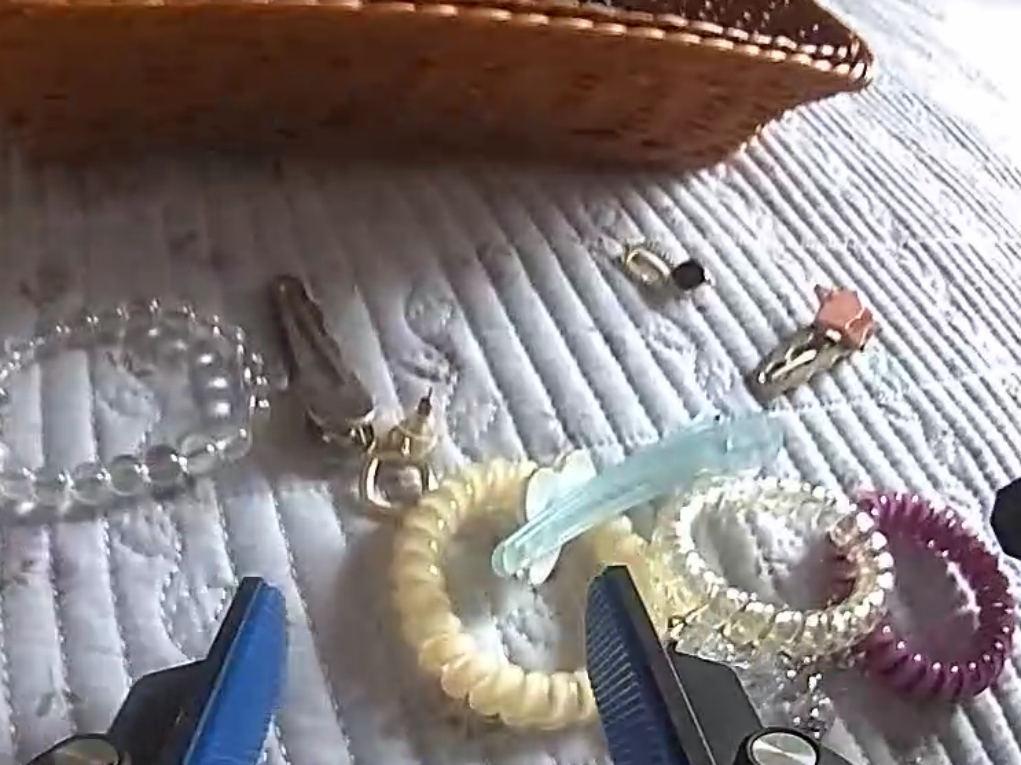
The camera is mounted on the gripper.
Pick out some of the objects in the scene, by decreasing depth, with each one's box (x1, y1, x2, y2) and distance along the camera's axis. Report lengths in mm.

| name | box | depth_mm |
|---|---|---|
| small gold hair clip | [616, 240, 709, 295] | 230 |
| small gold hair clip | [748, 286, 878, 400] | 217 |
| small gold hair clip | [359, 394, 440, 516] | 170 |
| light blue hair clip | [492, 413, 783, 582] | 157 |
| purple coiled hair tie | [857, 489, 1016, 703] | 153 |
| yellow coiled hair tie | [390, 460, 666, 729] | 134 |

